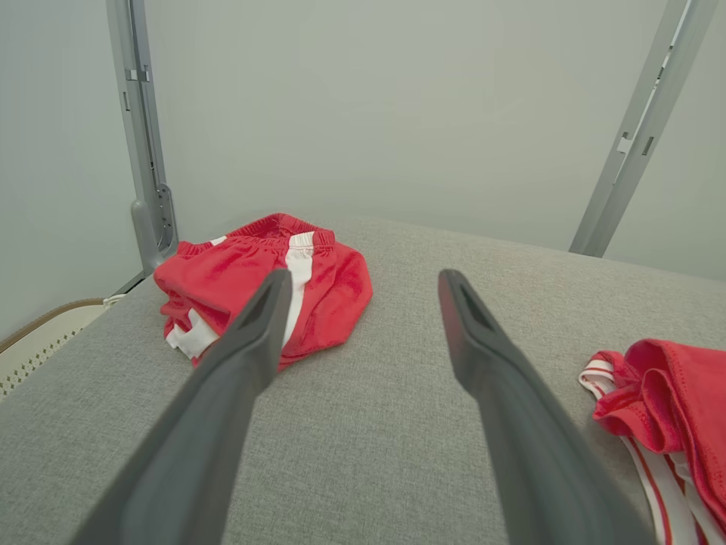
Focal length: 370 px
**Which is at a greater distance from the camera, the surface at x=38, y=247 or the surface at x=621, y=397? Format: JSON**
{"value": "surface at x=38, y=247"}

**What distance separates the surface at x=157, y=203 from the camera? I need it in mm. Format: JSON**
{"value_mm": 866}

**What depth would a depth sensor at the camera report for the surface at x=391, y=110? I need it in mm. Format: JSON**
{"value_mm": 726}

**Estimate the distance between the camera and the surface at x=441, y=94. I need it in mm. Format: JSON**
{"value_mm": 698}

